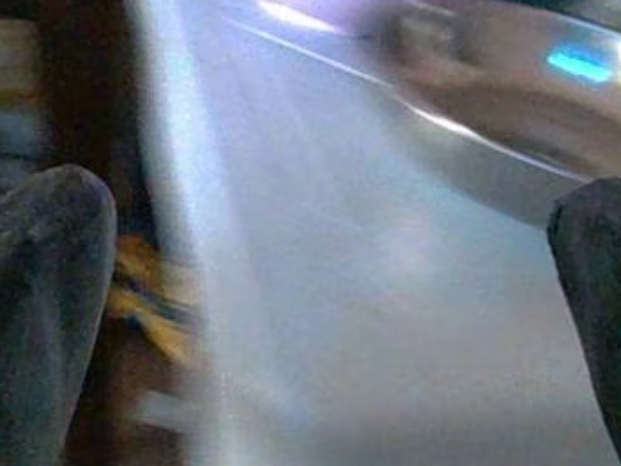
Question: How far is the surface at 457,295 to the surface at 45,211? In cm, please.
Answer: 13.7 centimeters

Question: Give the depth of the surface at 45,211 relative to the camera. In cm, please.
Answer: 8.1 centimeters

Question: What's the spatial distance between the surface at 163,41 and the surface at 581,202? In cm, please.
Answer: 27.5 centimeters

Question: Depth-wise, the surface at 393,179 or the surface at 278,71: which comes first?
Answer: The surface at 393,179

Question: What's the range from the camera to the surface at 457,295? In cm, please.
Answer: 19.7 centimeters

Question: Guess how far the surface at 581,202 is from the lens. In cm, please.
Answer: 9.4 centimeters

Question: Depth to the surface at 517,75, please. In cm, please.
Answer: 29.6 centimeters

Question: Guess how far the surface at 163,41 is from the lens. In cm, please.
Answer: 33.2 centimeters

